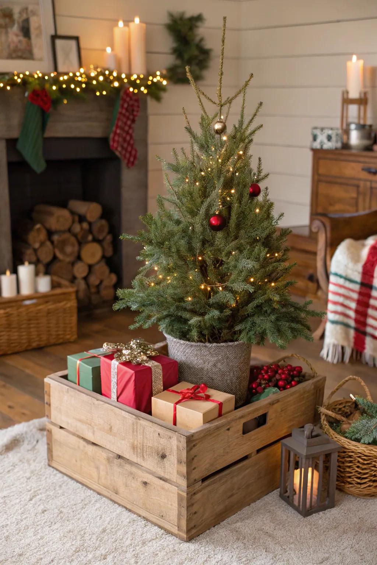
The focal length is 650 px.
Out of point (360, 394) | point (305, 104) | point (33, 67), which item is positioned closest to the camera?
point (360, 394)

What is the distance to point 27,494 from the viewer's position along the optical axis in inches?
89.0

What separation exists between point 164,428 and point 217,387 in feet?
1.20

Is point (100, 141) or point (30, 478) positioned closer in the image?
point (30, 478)

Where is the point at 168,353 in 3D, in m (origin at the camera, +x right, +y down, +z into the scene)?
(-0.08, 0.28, 2.61)

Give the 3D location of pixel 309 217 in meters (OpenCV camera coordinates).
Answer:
(0.90, -0.49, 4.87)

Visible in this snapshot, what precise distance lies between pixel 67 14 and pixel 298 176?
200cm

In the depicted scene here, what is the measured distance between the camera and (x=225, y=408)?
2111 millimetres

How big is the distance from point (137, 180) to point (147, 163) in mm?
162

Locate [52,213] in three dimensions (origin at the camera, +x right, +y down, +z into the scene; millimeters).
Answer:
(-895, -457, 4285)

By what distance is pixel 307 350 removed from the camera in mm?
3768

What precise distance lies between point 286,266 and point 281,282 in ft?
0.35

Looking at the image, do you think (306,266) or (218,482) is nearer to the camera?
(218,482)

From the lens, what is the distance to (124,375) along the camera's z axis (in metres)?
2.12

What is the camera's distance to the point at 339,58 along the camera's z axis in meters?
4.48

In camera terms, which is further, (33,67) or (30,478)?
(33,67)

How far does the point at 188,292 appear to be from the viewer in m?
2.26

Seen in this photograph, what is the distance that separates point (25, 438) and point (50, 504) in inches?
19.3

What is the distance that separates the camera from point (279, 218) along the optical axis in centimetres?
232

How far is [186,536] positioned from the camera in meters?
1.98

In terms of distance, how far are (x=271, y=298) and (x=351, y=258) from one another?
141 cm

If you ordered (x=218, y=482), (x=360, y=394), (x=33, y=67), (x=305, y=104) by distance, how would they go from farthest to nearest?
(x=305, y=104)
(x=33, y=67)
(x=360, y=394)
(x=218, y=482)

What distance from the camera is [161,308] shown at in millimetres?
2303
